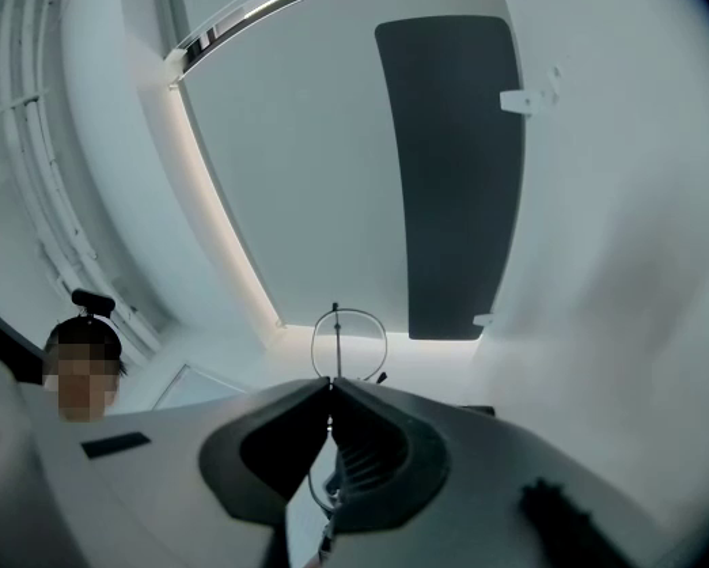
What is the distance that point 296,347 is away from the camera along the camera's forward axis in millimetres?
1116

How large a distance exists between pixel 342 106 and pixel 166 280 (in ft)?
4.614

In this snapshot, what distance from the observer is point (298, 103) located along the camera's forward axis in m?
0.466

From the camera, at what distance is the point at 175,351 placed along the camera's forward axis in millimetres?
1212

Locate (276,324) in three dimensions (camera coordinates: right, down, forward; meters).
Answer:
(-0.482, 0.253, 1.214)

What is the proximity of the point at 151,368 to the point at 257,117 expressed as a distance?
1.829 meters

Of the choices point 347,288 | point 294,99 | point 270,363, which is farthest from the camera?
point 270,363

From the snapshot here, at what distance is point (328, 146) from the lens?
53.7 centimetres

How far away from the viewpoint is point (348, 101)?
1.467ft

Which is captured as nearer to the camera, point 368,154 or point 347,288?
point 368,154

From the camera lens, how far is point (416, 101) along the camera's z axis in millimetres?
287

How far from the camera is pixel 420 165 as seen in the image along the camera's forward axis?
0.365 meters

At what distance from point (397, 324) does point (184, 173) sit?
44.86 inches

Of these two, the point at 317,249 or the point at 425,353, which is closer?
the point at 317,249

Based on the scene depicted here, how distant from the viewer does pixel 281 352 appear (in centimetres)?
110.5

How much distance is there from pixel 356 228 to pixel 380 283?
0.247 metres

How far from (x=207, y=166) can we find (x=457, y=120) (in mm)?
872

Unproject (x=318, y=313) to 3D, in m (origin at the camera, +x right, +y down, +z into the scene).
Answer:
(-0.184, 0.151, 1.041)

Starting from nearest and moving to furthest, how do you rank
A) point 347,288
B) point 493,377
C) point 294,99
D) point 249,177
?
1. point 294,99
2. point 493,377
3. point 249,177
4. point 347,288

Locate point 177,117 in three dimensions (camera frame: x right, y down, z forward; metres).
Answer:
(-0.690, -0.664, 0.498)

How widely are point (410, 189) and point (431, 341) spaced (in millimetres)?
759

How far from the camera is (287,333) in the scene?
1.207 metres

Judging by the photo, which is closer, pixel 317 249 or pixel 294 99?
pixel 294 99
